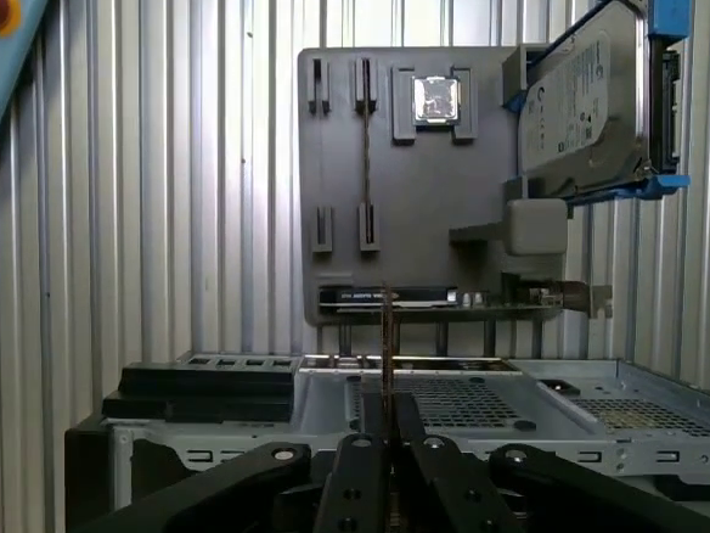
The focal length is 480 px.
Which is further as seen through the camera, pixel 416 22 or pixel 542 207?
pixel 416 22

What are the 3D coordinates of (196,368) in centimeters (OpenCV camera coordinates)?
(-8.3, 5.3, 24.9)

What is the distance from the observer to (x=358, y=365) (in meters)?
0.345

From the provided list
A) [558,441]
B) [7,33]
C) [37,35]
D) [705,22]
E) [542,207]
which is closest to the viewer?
[558,441]

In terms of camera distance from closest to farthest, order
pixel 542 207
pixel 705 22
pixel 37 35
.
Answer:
pixel 542 207 < pixel 37 35 < pixel 705 22

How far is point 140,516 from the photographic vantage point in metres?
0.084

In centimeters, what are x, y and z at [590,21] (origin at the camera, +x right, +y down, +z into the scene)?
(13.2, -13.8, 27.2)

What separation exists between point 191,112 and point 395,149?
0.160 metres

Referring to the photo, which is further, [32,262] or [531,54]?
[32,262]

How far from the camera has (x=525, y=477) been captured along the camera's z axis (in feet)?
0.342

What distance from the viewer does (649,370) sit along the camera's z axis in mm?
353

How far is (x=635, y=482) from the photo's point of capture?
234 mm

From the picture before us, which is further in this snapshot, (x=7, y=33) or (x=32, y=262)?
(x=32, y=262)

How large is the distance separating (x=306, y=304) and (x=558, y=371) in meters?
0.207

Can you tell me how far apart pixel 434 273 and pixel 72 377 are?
29.8 centimetres

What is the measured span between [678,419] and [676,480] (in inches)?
3.01

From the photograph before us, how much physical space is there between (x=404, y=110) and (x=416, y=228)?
89mm

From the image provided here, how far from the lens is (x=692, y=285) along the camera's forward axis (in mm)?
394

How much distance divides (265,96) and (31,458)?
1.122 feet

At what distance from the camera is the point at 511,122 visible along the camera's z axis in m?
0.373

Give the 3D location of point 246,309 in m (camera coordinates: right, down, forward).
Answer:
(-0.086, 0.034, 0.378)

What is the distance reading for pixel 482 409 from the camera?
258 millimetres

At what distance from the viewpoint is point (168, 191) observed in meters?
0.372
